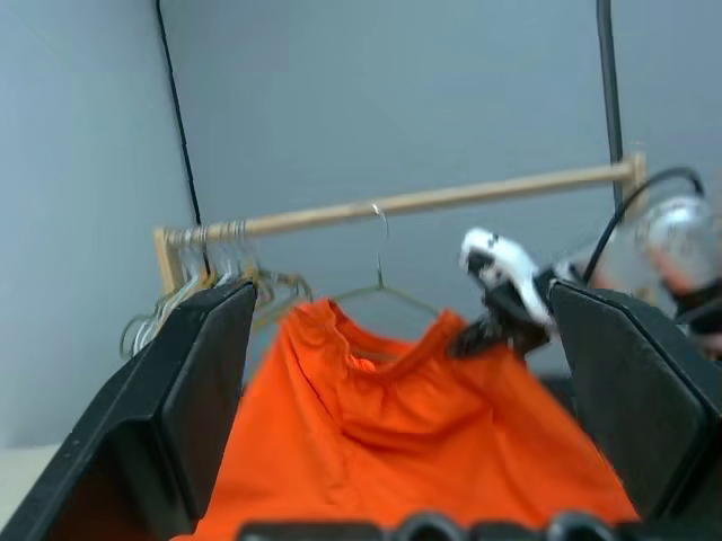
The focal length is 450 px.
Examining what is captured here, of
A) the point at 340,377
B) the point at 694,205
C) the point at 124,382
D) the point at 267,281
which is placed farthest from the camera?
the point at 267,281

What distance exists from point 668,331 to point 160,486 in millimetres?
85

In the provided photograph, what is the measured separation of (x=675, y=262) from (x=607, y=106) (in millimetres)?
1002

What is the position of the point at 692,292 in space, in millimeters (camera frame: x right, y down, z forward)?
(266, 14, 350)

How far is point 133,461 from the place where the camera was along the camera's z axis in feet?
0.204

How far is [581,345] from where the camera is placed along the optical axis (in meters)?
0.094

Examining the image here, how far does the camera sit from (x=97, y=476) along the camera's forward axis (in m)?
0.057

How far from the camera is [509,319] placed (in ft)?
1.290

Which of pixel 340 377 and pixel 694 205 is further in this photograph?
pixel 340 377

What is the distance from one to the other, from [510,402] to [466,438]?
59mm

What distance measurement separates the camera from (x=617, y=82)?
112.4 centimetres

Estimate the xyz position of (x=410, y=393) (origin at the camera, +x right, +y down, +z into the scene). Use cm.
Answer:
(5.2, 12.4, 46.1)

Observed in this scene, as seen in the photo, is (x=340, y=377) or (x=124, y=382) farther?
(x=340, y=377)

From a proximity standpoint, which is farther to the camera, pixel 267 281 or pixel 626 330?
pixel 267 281

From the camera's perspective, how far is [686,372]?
6.5 cm

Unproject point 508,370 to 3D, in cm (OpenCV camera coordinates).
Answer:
(13.8, 9.0, 41.4)

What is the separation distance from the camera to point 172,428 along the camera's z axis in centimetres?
6.3

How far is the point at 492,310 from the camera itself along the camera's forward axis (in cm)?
40.5

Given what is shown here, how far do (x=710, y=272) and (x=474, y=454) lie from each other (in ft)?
0.833

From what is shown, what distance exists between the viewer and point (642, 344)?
2.86 inches

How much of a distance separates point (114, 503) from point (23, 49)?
1.077 meters

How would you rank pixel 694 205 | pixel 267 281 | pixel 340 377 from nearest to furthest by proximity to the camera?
pixel 694 205, pixel 340 377, pixel 267 281

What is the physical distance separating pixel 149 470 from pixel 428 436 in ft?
1.345
